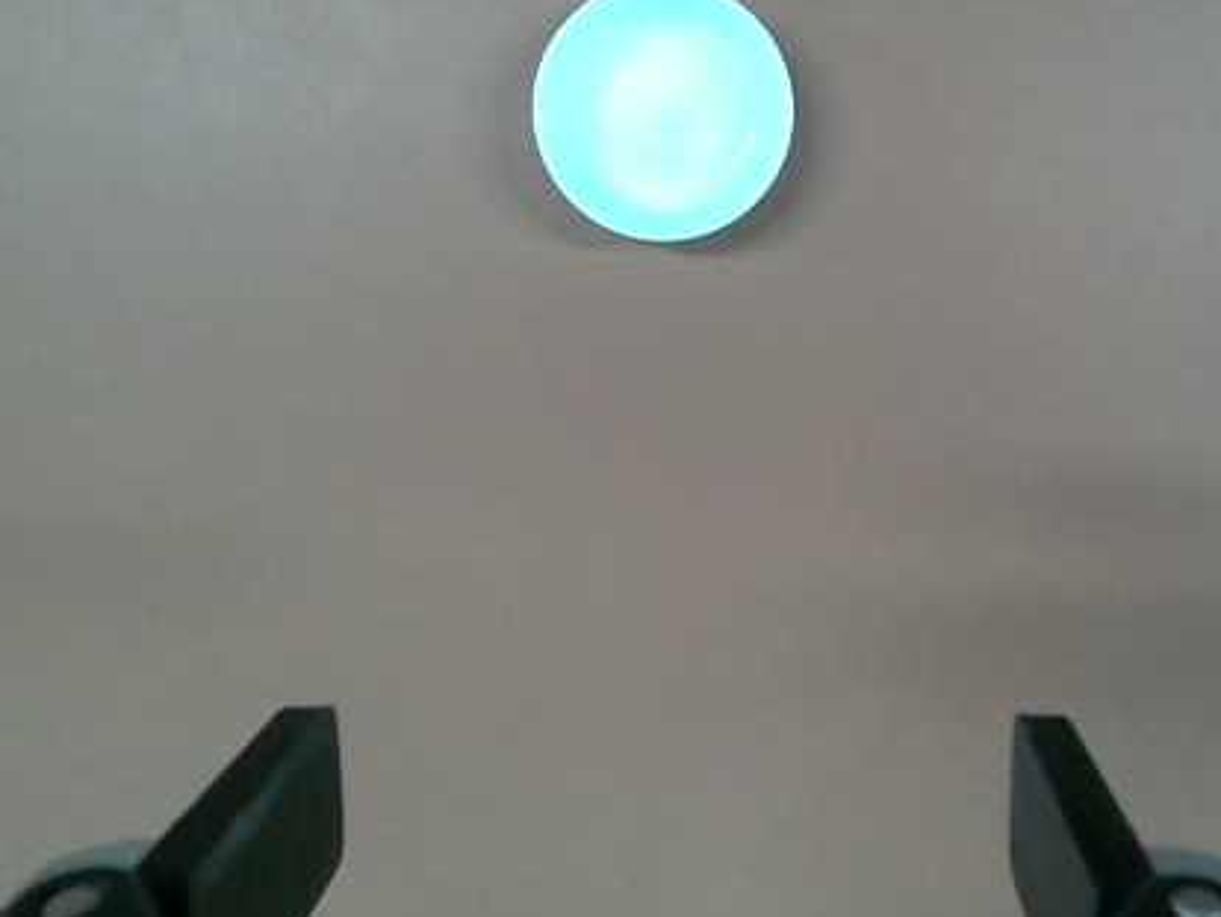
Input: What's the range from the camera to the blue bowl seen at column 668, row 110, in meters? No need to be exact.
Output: About 0.57 meters
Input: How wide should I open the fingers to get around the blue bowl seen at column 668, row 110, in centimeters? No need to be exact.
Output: About 13 centimeters
